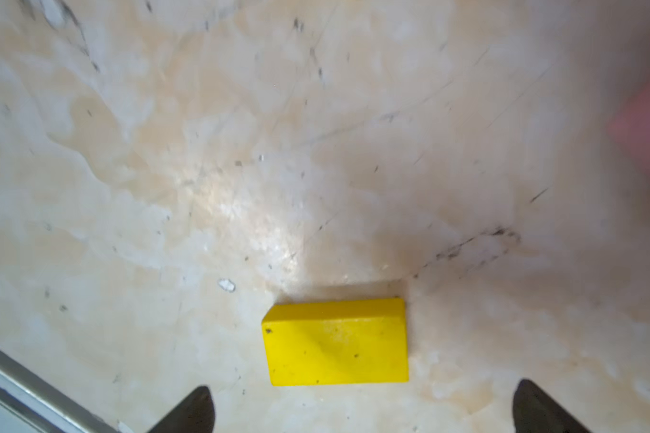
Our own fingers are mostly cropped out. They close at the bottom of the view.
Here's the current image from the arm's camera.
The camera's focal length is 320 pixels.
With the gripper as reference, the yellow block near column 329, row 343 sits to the left.
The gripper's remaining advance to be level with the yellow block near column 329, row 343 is 3.7 centimetres.
